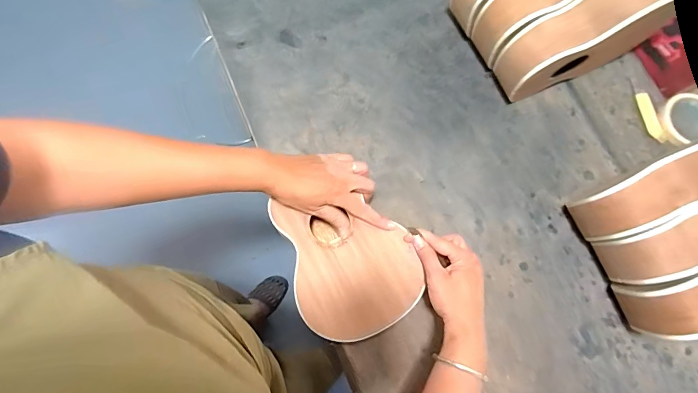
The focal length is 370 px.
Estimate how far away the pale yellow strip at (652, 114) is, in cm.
61.8
